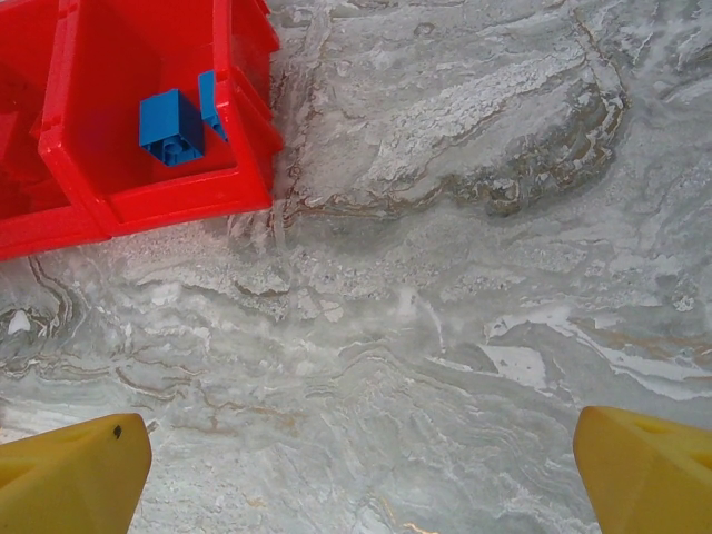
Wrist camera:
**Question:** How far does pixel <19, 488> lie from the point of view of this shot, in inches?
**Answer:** ~2.4 inches

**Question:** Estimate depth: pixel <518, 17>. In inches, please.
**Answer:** ~11.3 inches

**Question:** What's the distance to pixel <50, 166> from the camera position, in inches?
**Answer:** ~10.4 inches

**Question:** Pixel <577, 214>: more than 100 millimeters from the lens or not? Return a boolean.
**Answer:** true

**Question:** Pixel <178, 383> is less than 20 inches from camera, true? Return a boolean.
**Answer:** true

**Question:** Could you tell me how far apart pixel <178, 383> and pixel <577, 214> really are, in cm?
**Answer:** ~26.7 centimeters

